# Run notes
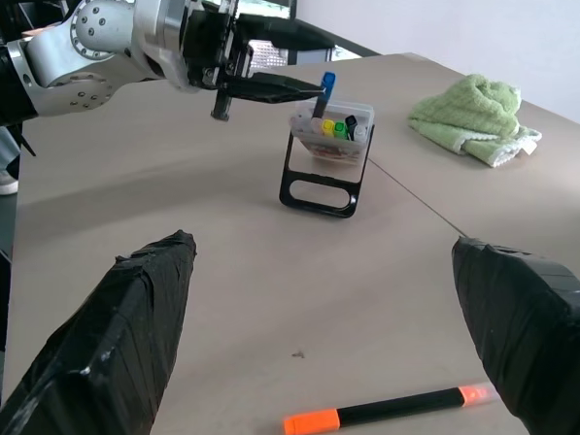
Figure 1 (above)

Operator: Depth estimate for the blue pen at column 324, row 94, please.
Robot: 12.1 inches
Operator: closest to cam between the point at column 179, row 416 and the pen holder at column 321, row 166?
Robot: the point at column 179, row 416
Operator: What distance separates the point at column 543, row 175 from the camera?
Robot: 17.8 inches
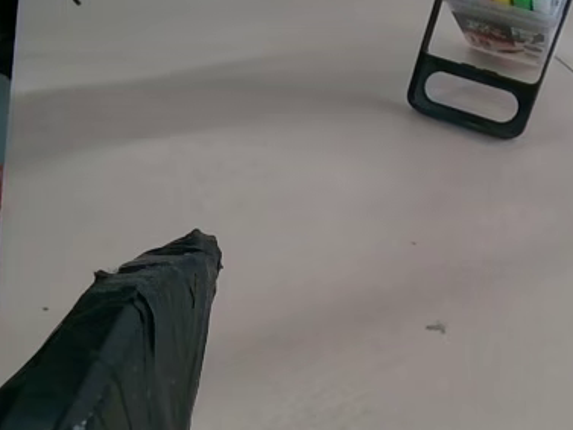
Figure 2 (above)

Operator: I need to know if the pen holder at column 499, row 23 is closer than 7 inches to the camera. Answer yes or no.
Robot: no
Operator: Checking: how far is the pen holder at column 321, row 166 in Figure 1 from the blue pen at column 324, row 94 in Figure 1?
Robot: 4.2 inches
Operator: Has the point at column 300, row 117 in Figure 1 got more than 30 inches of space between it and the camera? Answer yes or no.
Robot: no
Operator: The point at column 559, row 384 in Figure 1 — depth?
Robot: 2.5 inches
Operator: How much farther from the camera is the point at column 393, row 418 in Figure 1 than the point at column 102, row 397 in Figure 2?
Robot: 6.3 inches
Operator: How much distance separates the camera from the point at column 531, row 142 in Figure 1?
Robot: 18.5 inches
